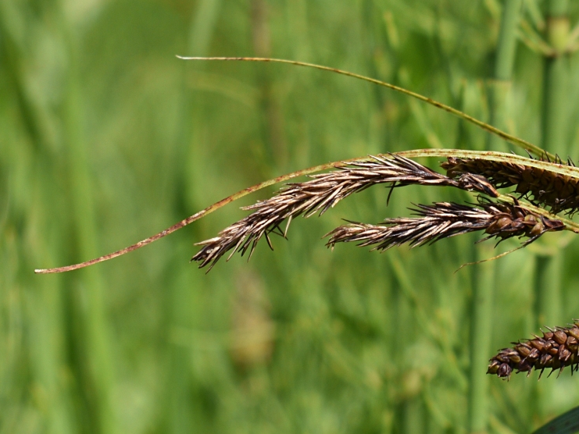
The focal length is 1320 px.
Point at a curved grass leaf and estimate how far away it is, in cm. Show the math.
Location: (382, 83)
Opposite edges: (180, 56), (546, 154)
Apparent size = √((546 - 180)² + (154 - 56)²) = 379 px
Physical size ≈ 4.5 cm
Depth = focal length · physical size / apparent size = 1320 · 4.5 / 379 = 15.7 cm
